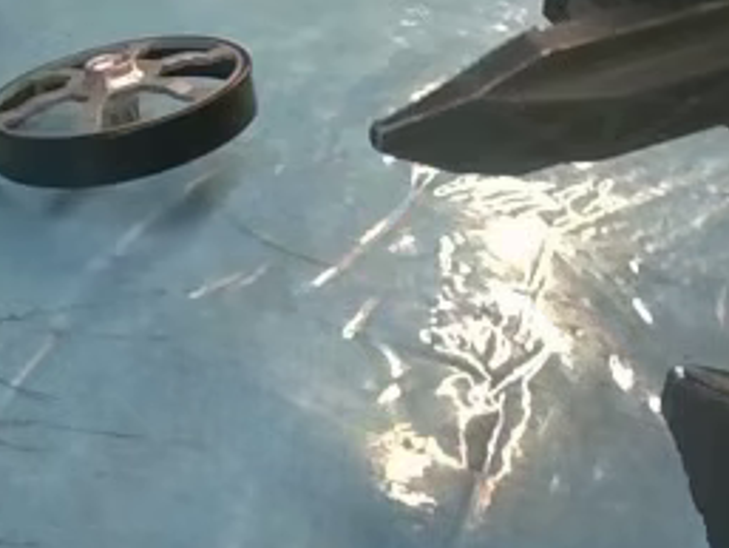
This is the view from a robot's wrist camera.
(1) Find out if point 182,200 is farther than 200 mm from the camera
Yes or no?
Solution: yes
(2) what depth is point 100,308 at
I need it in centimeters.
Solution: The camera is 26.9 cm from point 100,308.
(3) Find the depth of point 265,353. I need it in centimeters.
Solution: Close to 26.7 cm.
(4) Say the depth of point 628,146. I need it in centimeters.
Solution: 20.9 cm, roughly.
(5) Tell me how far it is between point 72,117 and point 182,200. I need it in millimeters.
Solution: roughly 41 mm
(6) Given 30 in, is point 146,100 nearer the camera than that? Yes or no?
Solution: yes
